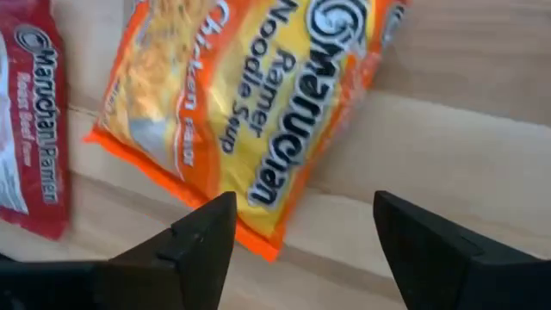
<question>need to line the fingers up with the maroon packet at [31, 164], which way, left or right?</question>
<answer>Left</answer>
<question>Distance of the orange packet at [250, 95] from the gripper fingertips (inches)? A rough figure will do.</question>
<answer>2 inches</answer>
